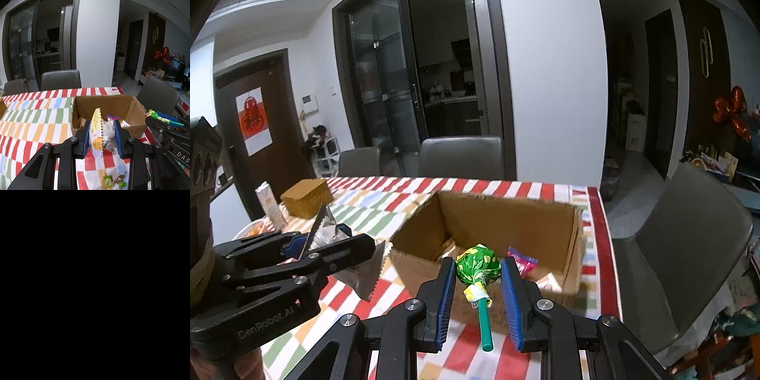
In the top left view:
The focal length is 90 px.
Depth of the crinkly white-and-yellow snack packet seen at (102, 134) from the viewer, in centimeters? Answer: 8.9 centimeters.
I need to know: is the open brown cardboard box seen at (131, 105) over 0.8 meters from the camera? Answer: No.
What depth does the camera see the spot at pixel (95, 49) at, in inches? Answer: 47.4 inches.
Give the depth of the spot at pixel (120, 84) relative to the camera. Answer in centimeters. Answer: 244.8 centimeters.
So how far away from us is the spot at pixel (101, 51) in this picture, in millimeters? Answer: 1236 millimeters.
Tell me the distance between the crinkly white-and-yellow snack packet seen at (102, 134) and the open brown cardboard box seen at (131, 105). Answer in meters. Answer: 0.297 meters.
